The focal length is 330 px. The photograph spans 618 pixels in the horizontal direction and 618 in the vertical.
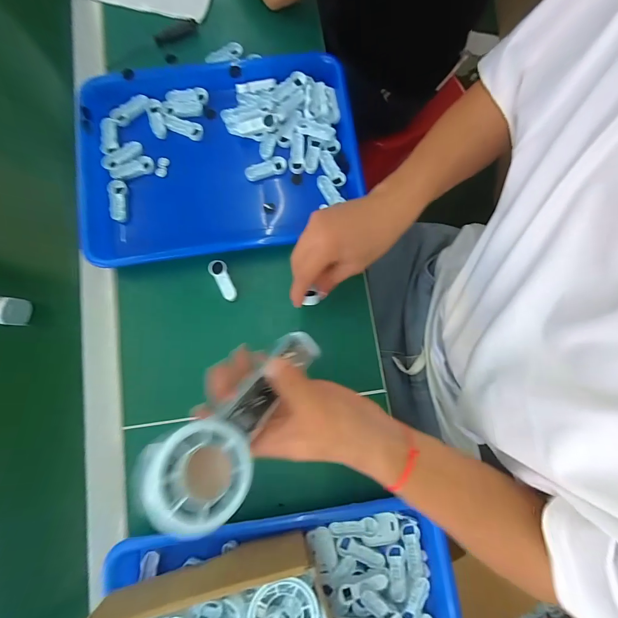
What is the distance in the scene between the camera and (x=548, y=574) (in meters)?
0.243

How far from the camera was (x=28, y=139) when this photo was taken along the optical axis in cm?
94.6

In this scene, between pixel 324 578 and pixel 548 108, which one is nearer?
pixel 548 108

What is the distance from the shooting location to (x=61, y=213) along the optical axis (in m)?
1.117

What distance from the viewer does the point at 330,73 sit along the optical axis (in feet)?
1.368

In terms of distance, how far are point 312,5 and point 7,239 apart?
119.6cm

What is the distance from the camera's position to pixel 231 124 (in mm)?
412

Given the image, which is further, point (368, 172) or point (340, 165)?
point (368, 172)

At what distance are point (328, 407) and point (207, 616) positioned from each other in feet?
0.704

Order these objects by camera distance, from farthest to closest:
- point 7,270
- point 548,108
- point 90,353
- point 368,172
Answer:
1. point 7,270
2. point 368,172
3. point 90,353
4. point 548,108

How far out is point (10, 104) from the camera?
872 millimetres

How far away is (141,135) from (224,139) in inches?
3.96

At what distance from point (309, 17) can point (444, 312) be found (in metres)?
0.435

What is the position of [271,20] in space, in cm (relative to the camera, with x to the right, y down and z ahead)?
(-5.2, -40.0, 45.3)

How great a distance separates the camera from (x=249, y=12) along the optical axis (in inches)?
17.81

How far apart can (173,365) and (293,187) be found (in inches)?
10.34

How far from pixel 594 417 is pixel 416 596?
28.5 cm

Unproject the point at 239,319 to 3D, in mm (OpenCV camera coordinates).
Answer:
(-89, 14, 415)

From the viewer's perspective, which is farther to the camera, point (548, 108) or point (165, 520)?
point (548, 108)

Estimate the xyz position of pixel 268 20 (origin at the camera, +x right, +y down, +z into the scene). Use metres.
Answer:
(-0.056, -0.399, 0.452)

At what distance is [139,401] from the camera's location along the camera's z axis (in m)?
0.374

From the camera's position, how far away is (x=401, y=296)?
0.476 metres

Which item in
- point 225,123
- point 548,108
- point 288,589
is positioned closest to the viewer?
point 548,108
